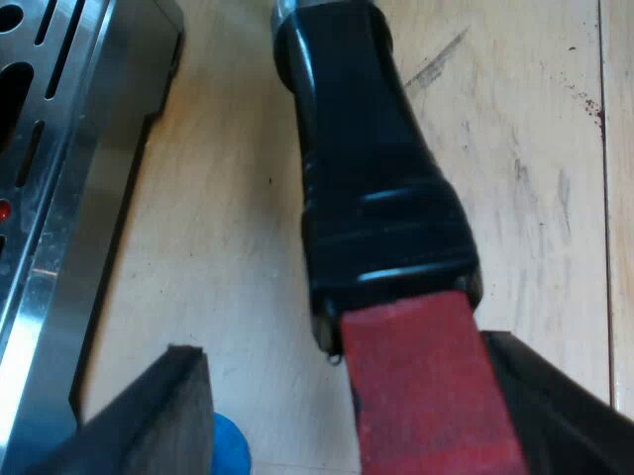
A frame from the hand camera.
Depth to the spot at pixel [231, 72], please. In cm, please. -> 36.3 cm, roughly.
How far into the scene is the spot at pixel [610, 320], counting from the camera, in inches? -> Looks like 11.2 in.
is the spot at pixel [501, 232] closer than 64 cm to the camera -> Yes
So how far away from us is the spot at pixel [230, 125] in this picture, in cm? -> That's 34.8 cm.
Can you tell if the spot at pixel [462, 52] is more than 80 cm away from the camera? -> No
